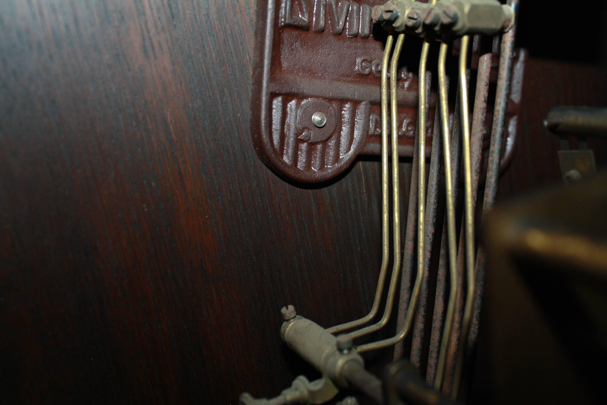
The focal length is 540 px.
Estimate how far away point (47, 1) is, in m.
0.149
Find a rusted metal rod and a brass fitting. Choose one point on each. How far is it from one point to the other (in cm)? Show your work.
Rusted metal rod: pixel (429, 238), depth ≈ 17.9 cm
Brass fitting: pixel (318, 348), depth ≈ 15.8 cm
Offset across the image ≈ 4.9 cm
Depth offset = 17.9 − 15.8 = 2.1 cm
Distance = √(offset across the image² + depth offset²) = √(4.9² + 2.1²) = 5.3 cm
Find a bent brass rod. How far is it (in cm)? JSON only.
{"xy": [466, 214], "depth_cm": 15.7}
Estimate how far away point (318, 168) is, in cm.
18.6
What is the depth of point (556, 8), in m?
0.238
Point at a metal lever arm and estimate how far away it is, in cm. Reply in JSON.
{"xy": [385, 205], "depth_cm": 17.6}
